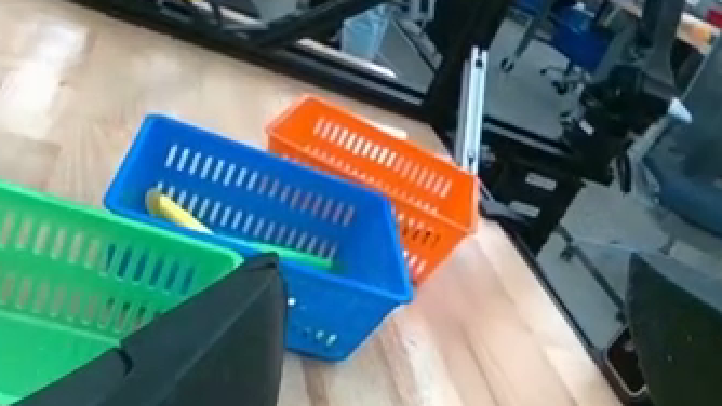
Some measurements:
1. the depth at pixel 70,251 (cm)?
about 30.4 centimetres
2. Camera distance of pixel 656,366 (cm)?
about 9.9 centimetres
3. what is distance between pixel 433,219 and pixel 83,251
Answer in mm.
about 228 millimetres
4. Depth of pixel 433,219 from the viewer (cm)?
about 46.0 centimetres
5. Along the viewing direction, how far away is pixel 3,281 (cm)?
about 30.5 centimetres
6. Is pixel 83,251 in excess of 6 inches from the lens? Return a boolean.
true
